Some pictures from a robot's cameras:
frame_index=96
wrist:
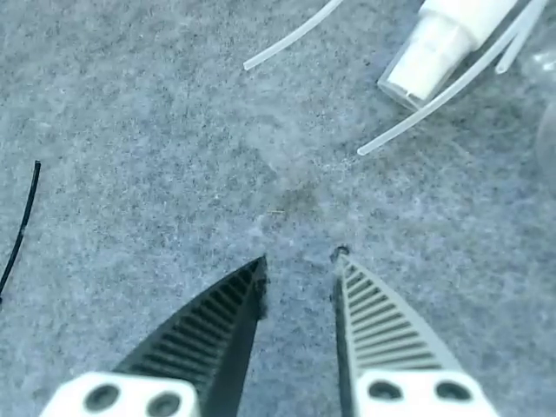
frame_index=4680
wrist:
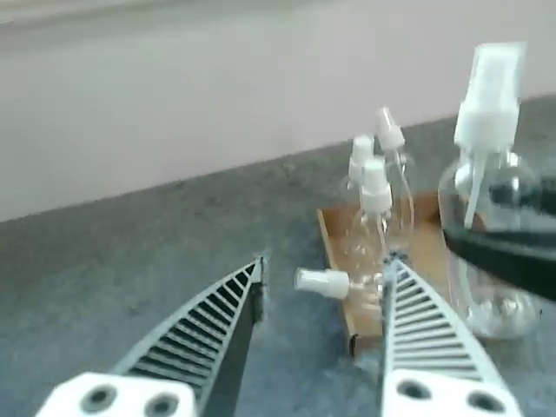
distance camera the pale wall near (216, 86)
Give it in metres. 0.478 metres.
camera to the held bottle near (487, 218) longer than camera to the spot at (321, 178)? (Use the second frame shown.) No.
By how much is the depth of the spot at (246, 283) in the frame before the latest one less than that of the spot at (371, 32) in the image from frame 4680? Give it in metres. 0.370 metres.
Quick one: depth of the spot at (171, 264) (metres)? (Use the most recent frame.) 0.409 metres.
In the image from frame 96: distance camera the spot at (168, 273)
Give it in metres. 0.165 metres.
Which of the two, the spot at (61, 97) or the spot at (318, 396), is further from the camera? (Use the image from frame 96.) The spot at (61, 97).
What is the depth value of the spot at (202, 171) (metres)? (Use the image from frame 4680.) 0.513 metres.
